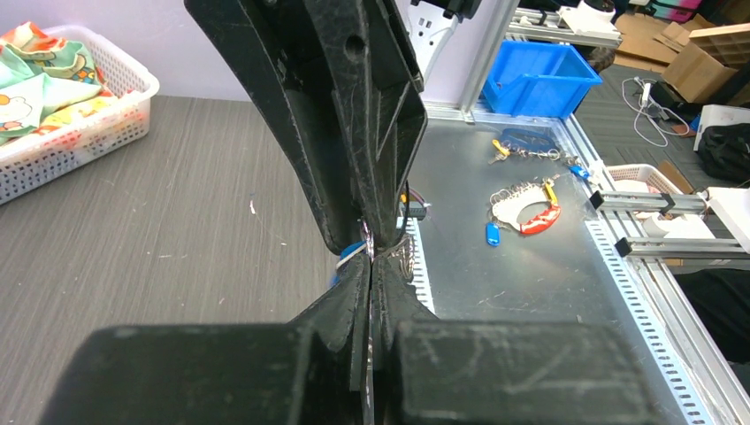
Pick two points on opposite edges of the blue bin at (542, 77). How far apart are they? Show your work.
Real span ≈ 18.2 cm
Edges: (540, 116), (545, 44)
Apparent span = √((545 - 540)² + (116 - 44)²) = 72 px
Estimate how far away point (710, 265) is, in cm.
90.1
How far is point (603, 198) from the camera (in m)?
0.75
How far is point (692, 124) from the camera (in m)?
2.63
